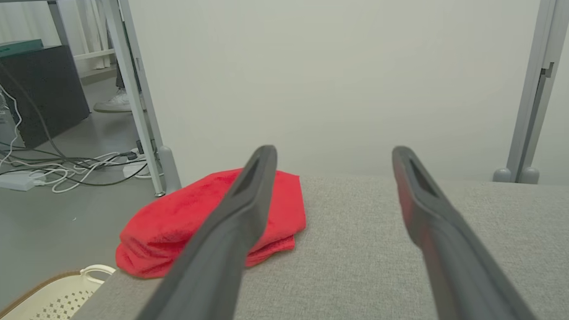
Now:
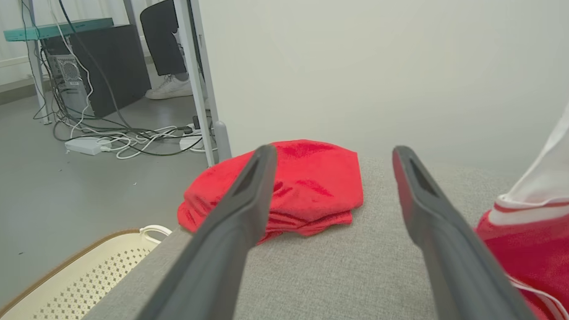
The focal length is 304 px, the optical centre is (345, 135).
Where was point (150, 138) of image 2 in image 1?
[90, 168]
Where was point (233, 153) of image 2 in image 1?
[181, 179]
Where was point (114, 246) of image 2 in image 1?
[54, 290]
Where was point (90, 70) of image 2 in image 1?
[17, 98]
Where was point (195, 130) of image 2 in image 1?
[139, 155]
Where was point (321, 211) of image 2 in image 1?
[264, 240]
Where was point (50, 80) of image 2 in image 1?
out of view
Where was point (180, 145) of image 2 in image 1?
[124, 173]
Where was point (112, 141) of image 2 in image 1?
[46, 174]
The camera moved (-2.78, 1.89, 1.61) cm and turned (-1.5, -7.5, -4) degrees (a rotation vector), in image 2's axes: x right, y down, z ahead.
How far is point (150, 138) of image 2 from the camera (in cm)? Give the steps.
Match in image 1: (90, 168)
Lens distortion: too large to triangulate
Depth: about 136.5 cm
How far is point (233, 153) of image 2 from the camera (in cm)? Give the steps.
Match in image 1: (181, 179)
Lens distortion: small
Corrected for the turn = (181, 179) rotated by (1.5, 7.5, 4) degrees = (227, 159)
Shift in x = 227 - 233 = -6 px, too small to triangulate
Depth: about 100.1 cm
